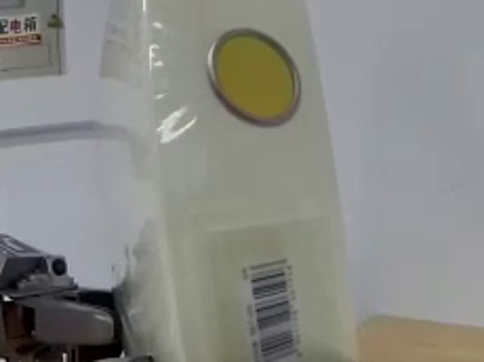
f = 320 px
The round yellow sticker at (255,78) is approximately 34 mm in width.
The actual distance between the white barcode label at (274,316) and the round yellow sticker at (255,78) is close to 75 mm.
